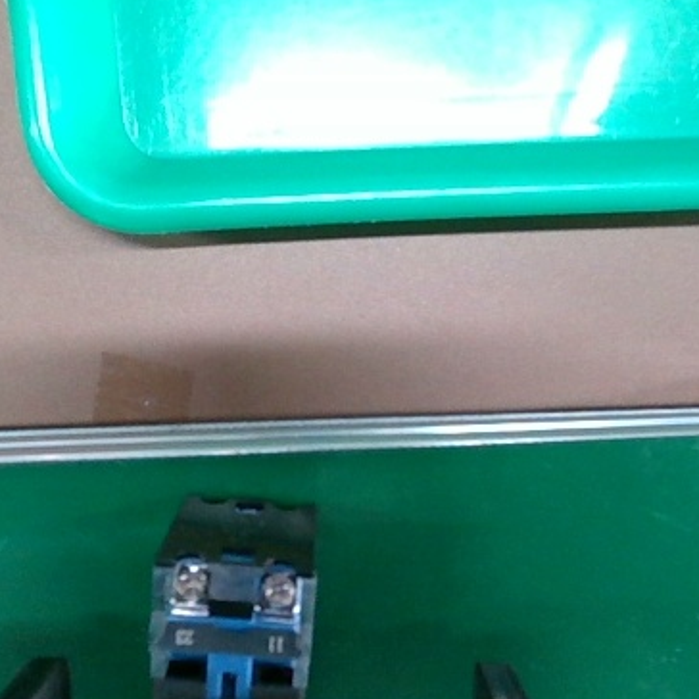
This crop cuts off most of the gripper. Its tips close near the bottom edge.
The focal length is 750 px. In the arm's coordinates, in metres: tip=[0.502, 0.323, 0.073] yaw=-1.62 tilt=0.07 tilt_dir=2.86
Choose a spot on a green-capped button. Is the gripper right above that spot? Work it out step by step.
Green-capped button: at (233, 692)
Spot straight below the gripper: (278, 686)
Offset right in the picture ≈ -0.006 m
Offset up in the picture ≈ 0.017 m
Picture right, in the arm's axes = (cos(yaw), sin(yaw)) = (cos(-1.62), sin(-1.62)) = (-0.049, -0.999)
Picture up, in the arm's axes = (-sin(yaw), cos(yaw)) = (0.999, -0.049)
Move = offset right × picture right + offset up × picture up = -0.006 × (-0.049, -0.999) + 0.017 × (0.999, -0.049) = (0.017, 0.005) m
Target = tip + move = (0.502, 0.323) + (0.017, 0.005) = (0.519, 0.328) m
Length of the move = √(0.017² + 0.005²) = 0.018 m
Lined up (within 0.02 m)? 0.018 < 0.02, so yes
